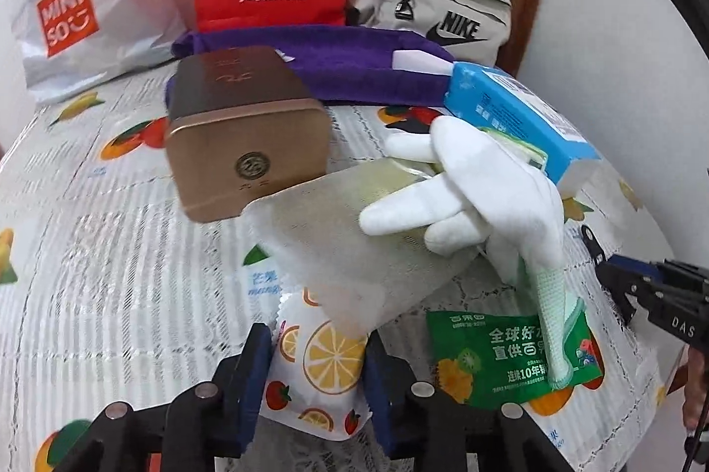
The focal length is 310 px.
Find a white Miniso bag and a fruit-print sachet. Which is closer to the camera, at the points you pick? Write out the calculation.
White Miniso bag: pixel (120, 26), depth ≈ 23.6 cm
Fruit-print sachet: pixel (313, 386), depth ≈ 10.2 cm
Compare the depths: 10.2 < 23.6
Closer to the camera: fruit-print sachet
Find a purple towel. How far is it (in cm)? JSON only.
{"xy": [352, 73], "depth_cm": 23.2}
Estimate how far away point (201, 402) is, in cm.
7.1
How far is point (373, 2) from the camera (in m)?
0.362
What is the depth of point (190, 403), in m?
0.070
